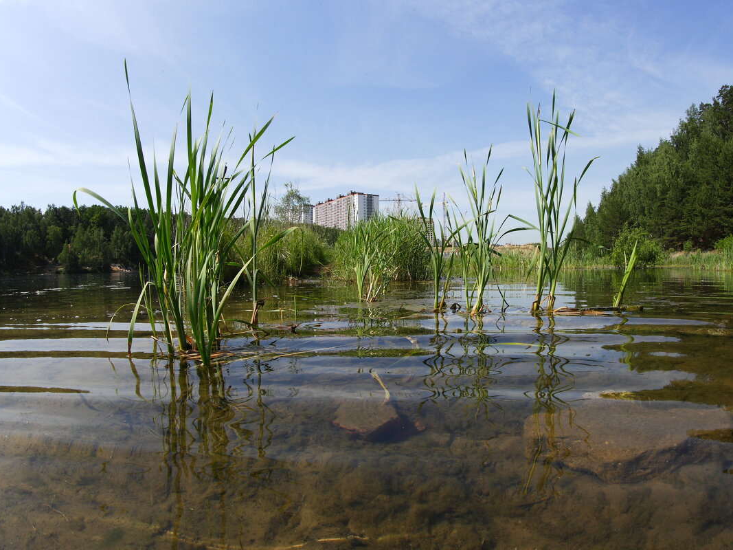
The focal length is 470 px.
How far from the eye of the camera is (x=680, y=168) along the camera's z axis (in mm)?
41097

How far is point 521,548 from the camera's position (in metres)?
0.89

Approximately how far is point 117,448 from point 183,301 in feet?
4.82

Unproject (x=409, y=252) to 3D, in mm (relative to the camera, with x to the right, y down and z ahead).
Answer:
(923, -479, 9988)

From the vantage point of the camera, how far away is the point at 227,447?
4.25 feet

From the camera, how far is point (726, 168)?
34.9 metres

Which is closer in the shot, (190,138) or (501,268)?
(190,138)

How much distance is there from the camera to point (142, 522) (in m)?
0.99

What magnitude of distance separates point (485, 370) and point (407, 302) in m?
3.22

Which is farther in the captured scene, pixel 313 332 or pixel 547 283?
pixel 547 283

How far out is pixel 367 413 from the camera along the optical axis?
4.96 ft

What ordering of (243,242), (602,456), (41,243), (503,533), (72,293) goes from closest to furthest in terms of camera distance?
(503,533), (602,456), (72,293), (243,242), (41,243)

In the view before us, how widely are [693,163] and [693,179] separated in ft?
9.87

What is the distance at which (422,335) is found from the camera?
2.95 metres

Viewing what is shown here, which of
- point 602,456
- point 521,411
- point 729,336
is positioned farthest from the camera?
point 729,336

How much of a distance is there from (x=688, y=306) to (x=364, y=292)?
13.4 ft

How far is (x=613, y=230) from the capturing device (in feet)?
157

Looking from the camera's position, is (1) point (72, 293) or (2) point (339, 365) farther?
(1) point (72, 293)

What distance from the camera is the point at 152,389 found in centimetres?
185

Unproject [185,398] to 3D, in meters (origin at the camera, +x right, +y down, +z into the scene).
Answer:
(-0.66, 0.45, 1.74)

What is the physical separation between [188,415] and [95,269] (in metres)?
45.4

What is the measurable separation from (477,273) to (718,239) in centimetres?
4252

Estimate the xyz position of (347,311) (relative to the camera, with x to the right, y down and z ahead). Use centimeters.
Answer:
(-18, 35, 449)
